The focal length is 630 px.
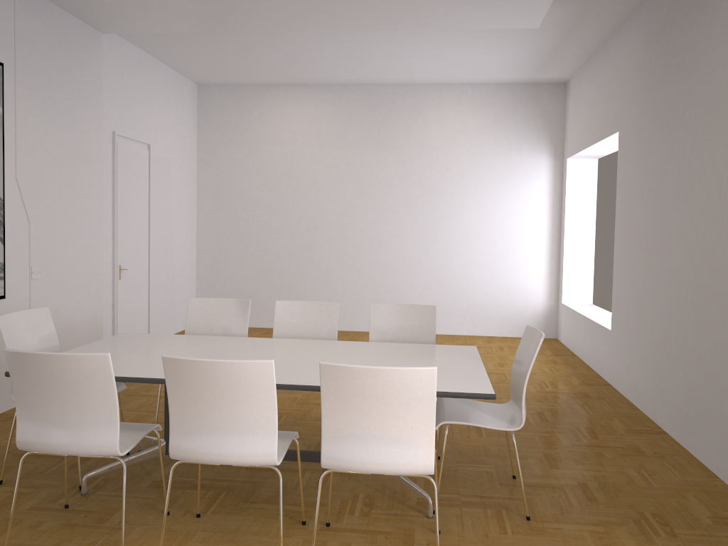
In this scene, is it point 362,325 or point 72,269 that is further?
point 362,325

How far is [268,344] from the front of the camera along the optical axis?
3997 mm

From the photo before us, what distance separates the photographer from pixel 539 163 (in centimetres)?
865

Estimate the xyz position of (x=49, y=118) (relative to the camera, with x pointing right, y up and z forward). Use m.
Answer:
(-2.67, 1.20, 5.35)

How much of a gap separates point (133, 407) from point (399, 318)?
7.56 feet

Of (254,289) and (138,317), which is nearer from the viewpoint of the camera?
(138,317)

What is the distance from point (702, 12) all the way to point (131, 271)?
6014mm

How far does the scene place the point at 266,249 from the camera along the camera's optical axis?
9.11 m

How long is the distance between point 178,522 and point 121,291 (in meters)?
4.35

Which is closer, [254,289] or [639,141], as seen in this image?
[639,141]

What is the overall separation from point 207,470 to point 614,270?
14.0 feet

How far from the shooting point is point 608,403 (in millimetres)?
5452

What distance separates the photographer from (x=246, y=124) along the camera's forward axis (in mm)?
9054

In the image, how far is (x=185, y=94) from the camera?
28.5 feet

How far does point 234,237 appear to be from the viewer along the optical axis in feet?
30.0

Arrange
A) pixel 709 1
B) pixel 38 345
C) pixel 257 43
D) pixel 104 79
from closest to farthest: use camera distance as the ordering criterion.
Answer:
pixel 38 345 < pixel 709 1 < pixel 104 79 < pixel 257 43

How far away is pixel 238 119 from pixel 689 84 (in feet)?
20.4

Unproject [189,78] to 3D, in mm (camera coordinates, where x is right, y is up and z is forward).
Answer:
(-2421, 2514, 8743)

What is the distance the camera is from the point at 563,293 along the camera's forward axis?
847 cm

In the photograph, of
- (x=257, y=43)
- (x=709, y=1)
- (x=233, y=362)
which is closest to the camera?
(x=233, y=362)

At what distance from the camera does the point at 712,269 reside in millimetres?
3989

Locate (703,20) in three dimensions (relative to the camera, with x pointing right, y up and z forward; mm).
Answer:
(2273, 1604, 4221)

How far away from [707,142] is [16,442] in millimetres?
4296
